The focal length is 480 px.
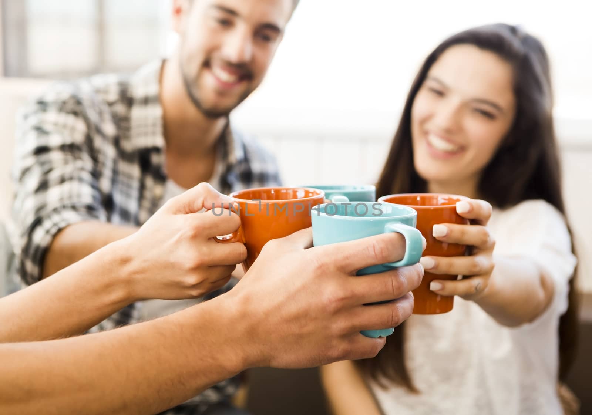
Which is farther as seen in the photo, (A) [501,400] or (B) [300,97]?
(B) [300,97]

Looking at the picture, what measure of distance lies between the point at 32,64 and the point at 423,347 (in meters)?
1.86

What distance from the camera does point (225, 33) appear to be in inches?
52.5

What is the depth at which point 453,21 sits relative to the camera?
66.6 inches

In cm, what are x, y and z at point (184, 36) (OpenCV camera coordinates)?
(-32, -49, 139)

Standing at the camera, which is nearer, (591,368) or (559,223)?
(559,223)

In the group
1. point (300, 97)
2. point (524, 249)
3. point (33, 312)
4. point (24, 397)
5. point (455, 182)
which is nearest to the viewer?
point (24, 397)

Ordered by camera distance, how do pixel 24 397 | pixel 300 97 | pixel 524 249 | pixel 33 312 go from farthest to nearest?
pixel 300 97
pixel 524 249
pixel 33 312
pixel 24 397

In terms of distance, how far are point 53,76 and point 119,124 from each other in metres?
0.89

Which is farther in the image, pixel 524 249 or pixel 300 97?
pixel 300 97

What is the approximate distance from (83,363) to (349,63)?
5.17ft

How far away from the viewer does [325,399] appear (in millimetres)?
1310

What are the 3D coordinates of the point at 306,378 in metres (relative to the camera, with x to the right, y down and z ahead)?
(0.03, 0.47, 1.32)

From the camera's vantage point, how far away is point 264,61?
1.41m

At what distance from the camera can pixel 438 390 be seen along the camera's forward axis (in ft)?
3.37

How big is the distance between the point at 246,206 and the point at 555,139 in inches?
37.9

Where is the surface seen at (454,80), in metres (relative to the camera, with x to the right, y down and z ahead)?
(0.37, -0.29, 1.12)

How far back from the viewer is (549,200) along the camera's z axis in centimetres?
116

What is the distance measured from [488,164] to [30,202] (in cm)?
107

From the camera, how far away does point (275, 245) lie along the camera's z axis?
543mm

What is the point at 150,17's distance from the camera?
6.35 ft

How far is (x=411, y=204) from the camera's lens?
2.25ft

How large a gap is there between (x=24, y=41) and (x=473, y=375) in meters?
2.03
